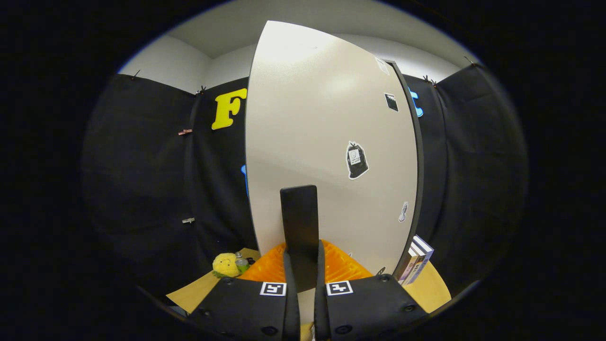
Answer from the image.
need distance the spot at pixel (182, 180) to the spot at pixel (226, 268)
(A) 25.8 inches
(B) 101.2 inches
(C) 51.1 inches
A
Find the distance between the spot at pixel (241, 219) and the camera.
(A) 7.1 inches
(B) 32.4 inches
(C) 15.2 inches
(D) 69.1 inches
B
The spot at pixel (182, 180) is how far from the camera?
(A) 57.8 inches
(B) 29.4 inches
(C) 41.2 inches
B
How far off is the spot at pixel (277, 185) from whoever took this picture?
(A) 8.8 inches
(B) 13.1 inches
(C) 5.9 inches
C
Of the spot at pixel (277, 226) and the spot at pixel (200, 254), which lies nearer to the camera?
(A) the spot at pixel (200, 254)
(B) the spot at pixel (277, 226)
B
